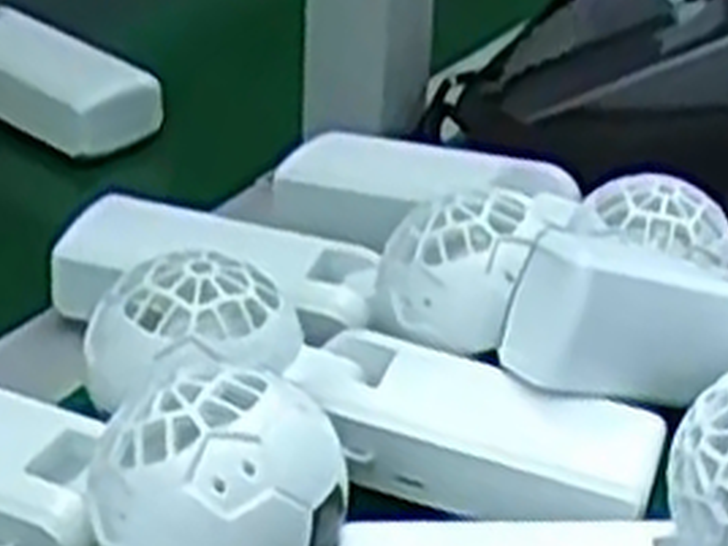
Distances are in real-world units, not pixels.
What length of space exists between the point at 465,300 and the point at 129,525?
0.440ft

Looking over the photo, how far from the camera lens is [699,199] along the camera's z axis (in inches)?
20.30

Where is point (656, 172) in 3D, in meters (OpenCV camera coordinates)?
(0.098, -0.034, 0.513)

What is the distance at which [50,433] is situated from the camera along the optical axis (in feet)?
1.436

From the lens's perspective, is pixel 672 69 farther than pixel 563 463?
Yes

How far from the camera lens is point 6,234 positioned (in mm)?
690

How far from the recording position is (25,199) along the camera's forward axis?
690mm

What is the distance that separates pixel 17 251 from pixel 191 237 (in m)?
0.182

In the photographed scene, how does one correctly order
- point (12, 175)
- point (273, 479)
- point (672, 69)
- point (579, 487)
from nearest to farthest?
point (273, 479) < point (579, 487) < point (672, 69) < point (12, 175)

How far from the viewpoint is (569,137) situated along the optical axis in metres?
0.591

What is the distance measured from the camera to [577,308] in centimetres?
45.0

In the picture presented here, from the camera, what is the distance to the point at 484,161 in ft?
1.881

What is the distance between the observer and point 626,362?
1.513 ft

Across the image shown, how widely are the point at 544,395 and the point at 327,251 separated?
0.110 meters

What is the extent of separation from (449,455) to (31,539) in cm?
11.4

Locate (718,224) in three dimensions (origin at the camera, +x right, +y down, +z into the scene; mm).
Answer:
(121, -17, 517)

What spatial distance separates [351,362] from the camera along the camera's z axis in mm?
466

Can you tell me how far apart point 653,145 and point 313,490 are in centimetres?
25.1

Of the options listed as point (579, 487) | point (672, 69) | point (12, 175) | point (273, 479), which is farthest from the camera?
point (12, 175)

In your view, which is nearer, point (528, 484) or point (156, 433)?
point (156, 433)

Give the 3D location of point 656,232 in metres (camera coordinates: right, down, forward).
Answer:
(0.098, -0.014, 0.513)

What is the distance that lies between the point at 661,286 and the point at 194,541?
160 mm
